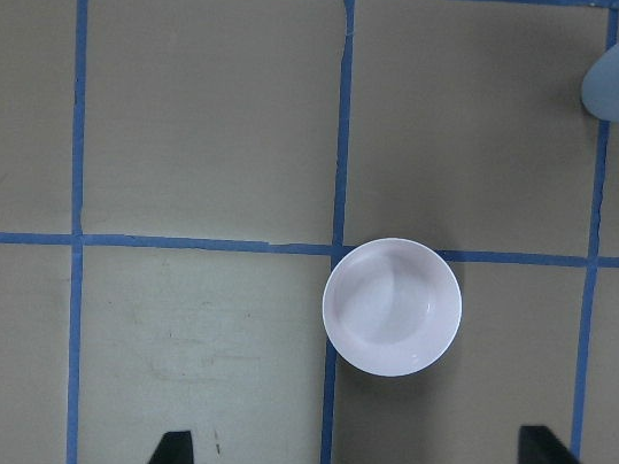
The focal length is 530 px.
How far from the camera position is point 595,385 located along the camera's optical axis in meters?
0.506

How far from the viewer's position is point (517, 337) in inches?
19.84

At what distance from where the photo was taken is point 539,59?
495 mm

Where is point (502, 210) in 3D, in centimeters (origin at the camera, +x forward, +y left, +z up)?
(50.0, -18.1, 2.0)

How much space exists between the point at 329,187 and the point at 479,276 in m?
0.165

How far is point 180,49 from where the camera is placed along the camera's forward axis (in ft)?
1.612

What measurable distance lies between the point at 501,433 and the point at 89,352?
0.401 metres

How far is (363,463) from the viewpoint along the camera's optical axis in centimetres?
50.6

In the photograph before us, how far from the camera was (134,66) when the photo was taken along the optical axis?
19.34 inches

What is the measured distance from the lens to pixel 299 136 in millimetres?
495

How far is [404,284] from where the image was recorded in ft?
1.628

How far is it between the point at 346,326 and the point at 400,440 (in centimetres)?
12.4

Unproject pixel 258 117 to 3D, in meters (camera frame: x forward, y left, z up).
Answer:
(0.494, 0.047, 0.105)

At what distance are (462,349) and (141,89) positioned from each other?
385 millimetres

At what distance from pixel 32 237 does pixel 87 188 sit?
69 mm

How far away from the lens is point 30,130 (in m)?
0.492

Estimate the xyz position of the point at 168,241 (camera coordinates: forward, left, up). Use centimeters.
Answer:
(49.6, 13.2, -0.9)

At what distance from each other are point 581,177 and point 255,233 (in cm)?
31.0
